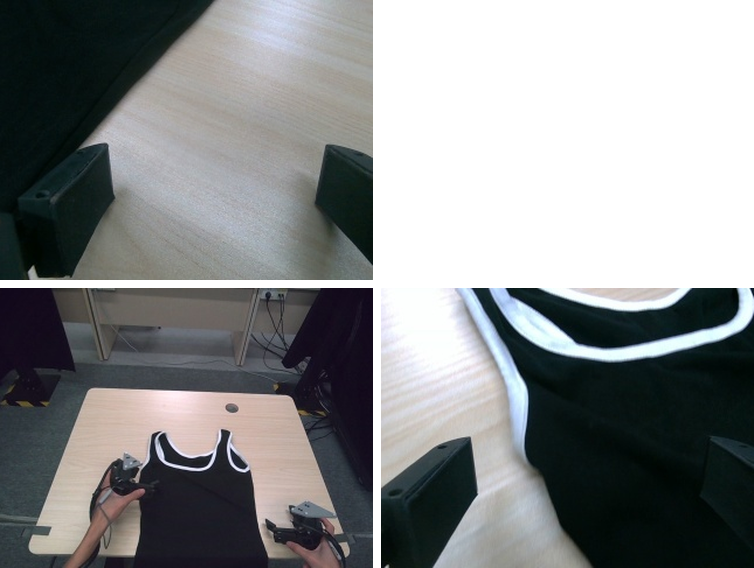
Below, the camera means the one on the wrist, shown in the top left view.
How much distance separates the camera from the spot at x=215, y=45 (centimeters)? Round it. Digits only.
15
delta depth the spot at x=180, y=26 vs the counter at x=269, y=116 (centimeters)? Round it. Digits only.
3
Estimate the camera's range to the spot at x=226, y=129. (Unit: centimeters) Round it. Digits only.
12
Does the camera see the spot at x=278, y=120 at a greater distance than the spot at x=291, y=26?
No
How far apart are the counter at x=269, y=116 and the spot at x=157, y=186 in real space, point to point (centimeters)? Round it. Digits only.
7
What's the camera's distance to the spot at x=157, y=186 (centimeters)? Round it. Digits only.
11
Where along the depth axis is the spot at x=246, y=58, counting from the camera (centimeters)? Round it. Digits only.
15
